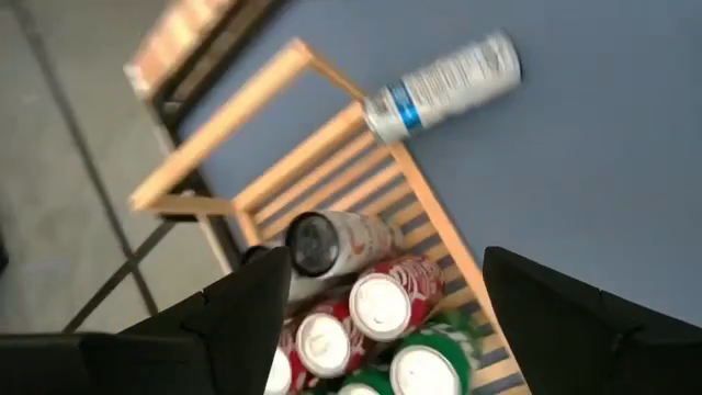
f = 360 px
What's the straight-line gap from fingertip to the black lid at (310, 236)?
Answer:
18.3 cm
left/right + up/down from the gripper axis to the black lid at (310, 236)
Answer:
left by 4.5 cm, then down by 6.9 cm
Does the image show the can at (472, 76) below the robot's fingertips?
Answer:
no
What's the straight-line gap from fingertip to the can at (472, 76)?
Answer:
28.4 cm
